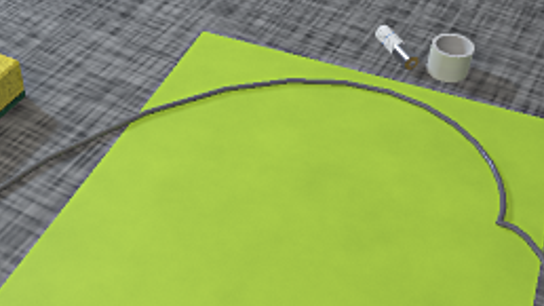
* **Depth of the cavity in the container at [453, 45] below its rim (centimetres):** 2.3 centimeters
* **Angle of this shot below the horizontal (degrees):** 42°
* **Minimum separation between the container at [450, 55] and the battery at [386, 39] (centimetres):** 0.8 centimeters
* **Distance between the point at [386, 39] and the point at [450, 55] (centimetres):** 6.3 centimeters
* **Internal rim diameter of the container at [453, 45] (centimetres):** 2.9 centimeters
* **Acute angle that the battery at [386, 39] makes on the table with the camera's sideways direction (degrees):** 66°
